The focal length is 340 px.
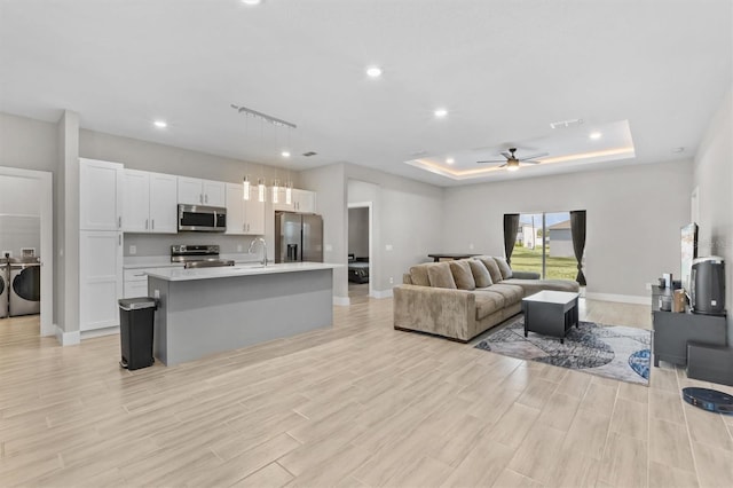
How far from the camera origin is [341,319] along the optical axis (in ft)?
18.3

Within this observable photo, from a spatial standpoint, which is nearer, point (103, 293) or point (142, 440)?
point (142, 440)

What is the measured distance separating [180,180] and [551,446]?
226 inches

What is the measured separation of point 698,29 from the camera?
8.13 feet

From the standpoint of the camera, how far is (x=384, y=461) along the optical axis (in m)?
1.98

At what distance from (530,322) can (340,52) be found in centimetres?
388

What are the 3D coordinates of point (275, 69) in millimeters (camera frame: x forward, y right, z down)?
(3123, -831, -1593)

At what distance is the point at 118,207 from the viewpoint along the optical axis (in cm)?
470

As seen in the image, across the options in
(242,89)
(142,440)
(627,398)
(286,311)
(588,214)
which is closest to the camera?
(142,440)

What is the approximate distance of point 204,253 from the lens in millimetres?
5914

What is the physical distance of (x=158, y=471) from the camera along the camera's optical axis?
1886mm

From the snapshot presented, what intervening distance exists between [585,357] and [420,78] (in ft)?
11.1

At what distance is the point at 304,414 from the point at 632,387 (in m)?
2.80

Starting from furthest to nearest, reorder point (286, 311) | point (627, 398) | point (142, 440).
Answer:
point (286, 311) → point (627, 398) → point (142, 440)

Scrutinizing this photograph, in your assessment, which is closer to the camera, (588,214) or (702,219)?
(702,219)

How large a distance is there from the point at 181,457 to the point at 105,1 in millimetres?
2937

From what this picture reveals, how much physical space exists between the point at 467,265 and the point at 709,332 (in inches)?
116

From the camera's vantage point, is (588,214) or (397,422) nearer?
(397,422)

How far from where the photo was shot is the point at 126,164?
5.17m

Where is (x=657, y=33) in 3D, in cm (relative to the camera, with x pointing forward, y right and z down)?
(253, 215, -155)

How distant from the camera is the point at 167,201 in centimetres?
532

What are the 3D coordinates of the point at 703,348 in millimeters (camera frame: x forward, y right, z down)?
(3152, 3106, 965)

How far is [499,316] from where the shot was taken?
5027mm
